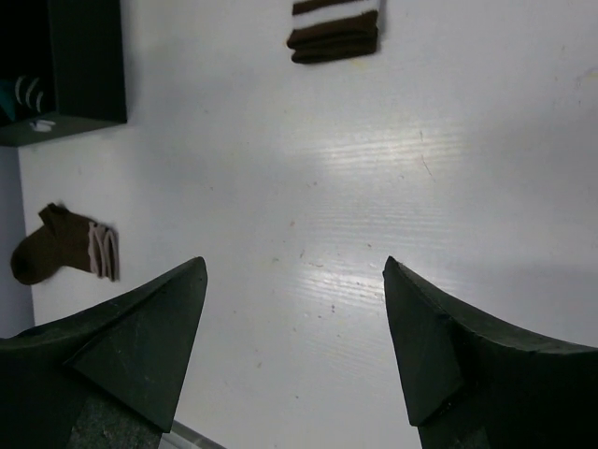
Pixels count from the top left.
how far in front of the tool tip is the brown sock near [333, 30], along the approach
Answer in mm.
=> Close to 194 mm.
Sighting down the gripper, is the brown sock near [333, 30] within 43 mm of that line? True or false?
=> True.
